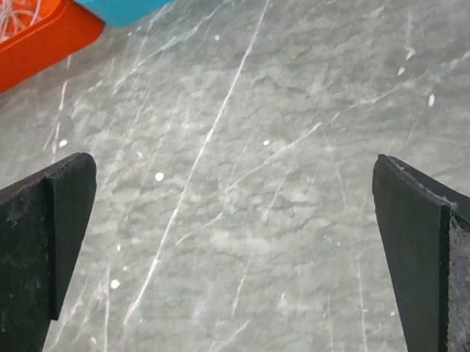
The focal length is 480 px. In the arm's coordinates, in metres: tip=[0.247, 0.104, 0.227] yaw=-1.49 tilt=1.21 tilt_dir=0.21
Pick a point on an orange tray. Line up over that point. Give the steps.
Orange tray: at (65, 31)
Going straight down, the gripper lands at: (345, 222)
Gap right in the image ~ -0.242 m
Gap up in the image ~ 0.178 m
Image right, in the arm's axes = (cos(yaw), sin(yaw)) = (cos(-1.49), sin(-1.49)) = (0.081, -0.997)
Image up, in the arm's axes = (-sin(yaw), cos(yaw)) = (0.997, 0.081)
Move = gap right * image right + gap up * image up = -0.242 * (0.081, -0.997) + 0.178 * (0.997, 0.081) = (0.158, 0.256) m
Target = tip + move = (0.247, 0.104) + (0.158, 0.256) = (0.405, 0.360) m
Distance to move = sqrt(0.158**2 + 0.256**2) = 0.301 m
Lined up before moving (within 0.02 m)? 0.301 >= 0.02, so no
